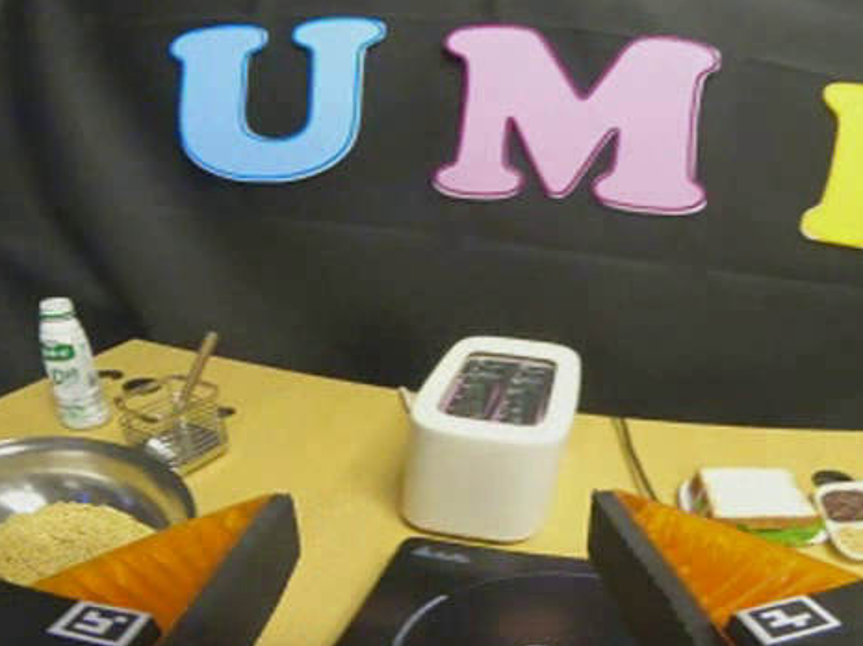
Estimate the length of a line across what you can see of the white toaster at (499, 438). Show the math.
True span ≈ 10.8 cm
Edge pixels: (413, 428), (564, 446)
Span in pixels = √((564 - 413)² + (446 - 428)²) = 152 px
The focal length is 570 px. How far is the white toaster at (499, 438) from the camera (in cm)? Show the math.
Distance = focal length × true span / span in pixels = 570 × 10.8 / 152 = 40.5 cm
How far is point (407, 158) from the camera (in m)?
0.755
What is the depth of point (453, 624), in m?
0.305
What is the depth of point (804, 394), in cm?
71.5
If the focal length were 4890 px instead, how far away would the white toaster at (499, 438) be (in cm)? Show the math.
Distance = focal length × true span / span in pixels = 4890 × 10.8 / 152 = 347.4 cm
